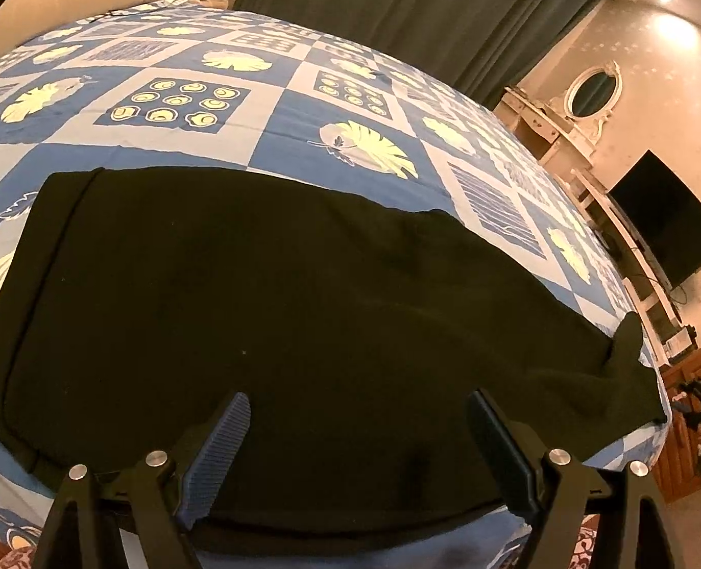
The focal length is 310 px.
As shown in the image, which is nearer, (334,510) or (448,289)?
(334,510)

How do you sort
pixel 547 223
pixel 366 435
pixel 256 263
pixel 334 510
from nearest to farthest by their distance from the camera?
1. pixel 334 510
2. pixel 366 435
3. pixel 256 263
4. pixel 547 223

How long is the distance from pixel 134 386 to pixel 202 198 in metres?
0.103

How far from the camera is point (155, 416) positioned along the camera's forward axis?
0.093 m

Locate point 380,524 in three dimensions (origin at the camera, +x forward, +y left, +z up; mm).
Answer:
(102, -12, -100)

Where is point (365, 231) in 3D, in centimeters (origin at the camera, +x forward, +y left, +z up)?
(20.4, -1.0, 3.5)

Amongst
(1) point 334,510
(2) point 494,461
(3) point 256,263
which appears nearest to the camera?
(2) point 494,461

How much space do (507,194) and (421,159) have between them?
0.202 metres

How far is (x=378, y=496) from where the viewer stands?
0.109m

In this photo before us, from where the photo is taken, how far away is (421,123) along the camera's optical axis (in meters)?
0.542

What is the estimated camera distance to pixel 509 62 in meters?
2.221

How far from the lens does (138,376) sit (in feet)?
0.322

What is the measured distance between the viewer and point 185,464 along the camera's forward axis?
62 mm

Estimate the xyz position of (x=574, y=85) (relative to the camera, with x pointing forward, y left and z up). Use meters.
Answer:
(1.970, -2.126, 1.997)

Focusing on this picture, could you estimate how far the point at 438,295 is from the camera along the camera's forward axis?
0.206 metres

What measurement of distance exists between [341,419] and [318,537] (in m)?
0.052

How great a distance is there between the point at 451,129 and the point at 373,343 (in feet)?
2.096

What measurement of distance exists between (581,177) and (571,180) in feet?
0.346

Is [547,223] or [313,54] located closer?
[547,223]

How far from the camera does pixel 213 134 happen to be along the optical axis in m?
0.243

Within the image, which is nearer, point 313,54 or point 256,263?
point 256,263

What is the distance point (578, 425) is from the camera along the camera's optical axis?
0.190 m

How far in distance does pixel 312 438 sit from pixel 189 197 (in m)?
0.136
